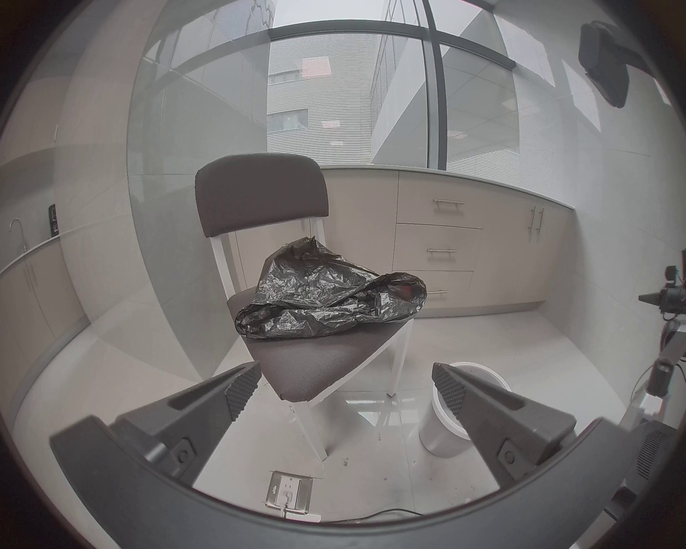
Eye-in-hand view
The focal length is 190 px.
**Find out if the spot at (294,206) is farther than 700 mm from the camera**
no

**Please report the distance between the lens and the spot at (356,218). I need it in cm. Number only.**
77.2

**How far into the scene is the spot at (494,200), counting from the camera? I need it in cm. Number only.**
68.7

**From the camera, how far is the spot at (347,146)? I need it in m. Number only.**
1.186

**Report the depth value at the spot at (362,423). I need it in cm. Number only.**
52.1

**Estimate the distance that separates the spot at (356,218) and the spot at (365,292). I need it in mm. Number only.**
494

